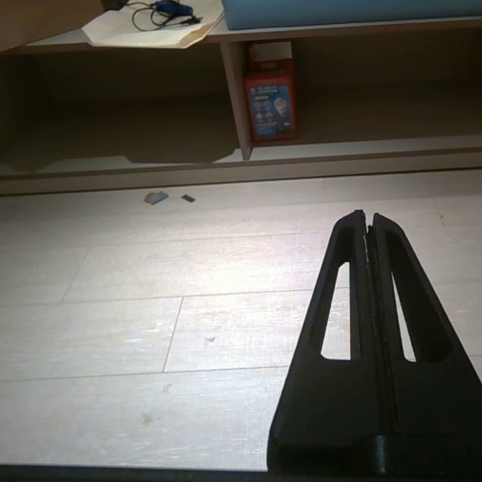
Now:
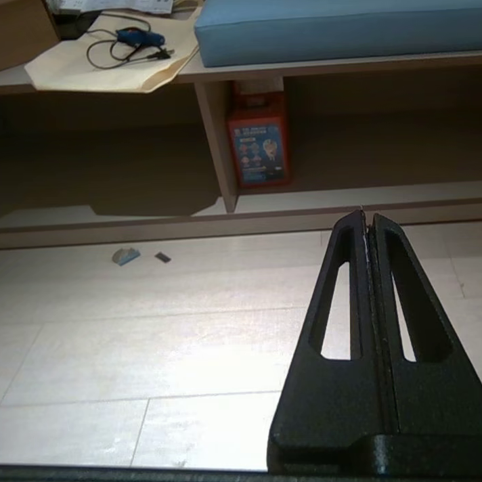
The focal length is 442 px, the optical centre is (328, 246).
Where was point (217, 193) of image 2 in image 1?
[235, 144]
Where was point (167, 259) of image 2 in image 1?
[192, 199]
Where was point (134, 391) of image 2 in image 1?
[170, 292]
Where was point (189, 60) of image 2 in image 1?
[216, 24]
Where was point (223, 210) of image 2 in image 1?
[240, 158]
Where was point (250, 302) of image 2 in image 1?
[264, 229]
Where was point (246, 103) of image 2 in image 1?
[260, 67]
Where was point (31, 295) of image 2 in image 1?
[78, 226]
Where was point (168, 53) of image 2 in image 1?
[198, 19]
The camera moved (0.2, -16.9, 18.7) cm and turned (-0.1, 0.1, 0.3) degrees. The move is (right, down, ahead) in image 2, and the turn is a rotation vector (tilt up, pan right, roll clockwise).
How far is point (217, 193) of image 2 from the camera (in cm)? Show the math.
Match in image 1: (235, 144)
Lens distortion: small
Corrected for the turn = (235, 144) rotated by (0.1, -0.1, -0.3) degrees = (234, 144)
Parallax in y = 144 - 193 = -49 px
Pixels from centre = 144 - 246 = -102 px
Depth = (focal length * move down - pixels from centre * move ahead) / parallax = (442 * (-16.9) - (-102) * 18.7) / (-49) = (-7469.8 - (-1907.4)) / (-49) = -5562.4 / (-49) = 113.5 cm
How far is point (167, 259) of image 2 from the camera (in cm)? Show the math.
Match in image 1: (192, 199)
Lens distortion: small
Corrected for the turn = (192, 199) rotated by (0.1, -0.1, -0.3) degrees = (191, 199)
Parallax in y = 199 - 259 = -60 px
Pixels from centre = 199 - 246 = -47 px
Depth = (focal length * move down - pixels from centre * move ahead) / parallax = (442 * (-16.9) - (-47) * 18.7) / (-60) = (-7469.8 - (-878.9)) / (-60) = -6590.9 / (-60) = 109.8 cm
